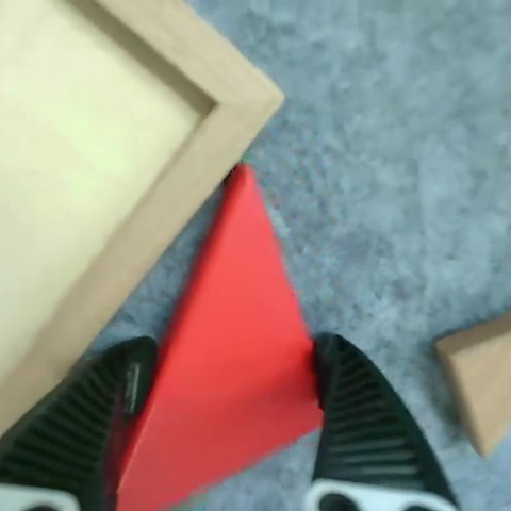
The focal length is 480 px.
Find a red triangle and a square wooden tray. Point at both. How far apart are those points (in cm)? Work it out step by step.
Red triangle: at (233, 396), depth ≈ 11.1 cm
Square wooden tray: at (42, 141), depth ≈ 9.9 cm
Difference in the image plane ≈ 6.9 cm
Depth difference = 11.1 − 9.9 = 1.2 cm
Total distance = √(difference in the image plane² + depth difference²) = √(6.9² + 1.2²) = 7.0 cm
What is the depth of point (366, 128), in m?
0.102
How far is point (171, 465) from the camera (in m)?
0.115
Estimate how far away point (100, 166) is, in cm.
10.0
